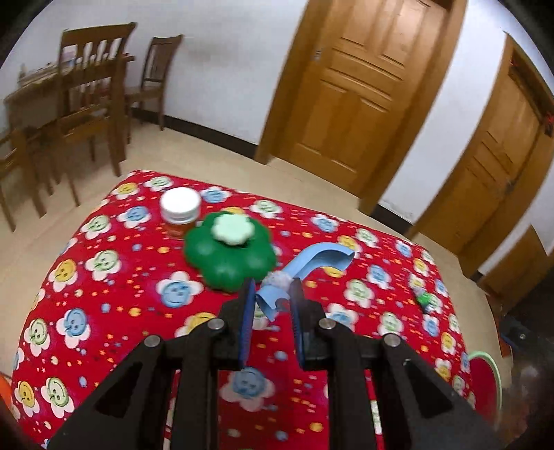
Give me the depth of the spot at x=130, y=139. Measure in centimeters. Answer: 138.0 cm from the camera.
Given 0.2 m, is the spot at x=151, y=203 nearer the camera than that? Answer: nope
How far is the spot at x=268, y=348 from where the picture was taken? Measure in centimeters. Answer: Looks like 16.0 cm.
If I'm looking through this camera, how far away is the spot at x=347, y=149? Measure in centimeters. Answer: It's about 147.4 cm away.
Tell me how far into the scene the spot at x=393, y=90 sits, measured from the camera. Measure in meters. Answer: I'd estimate 1.081 m.
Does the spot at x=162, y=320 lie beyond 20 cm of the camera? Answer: nope
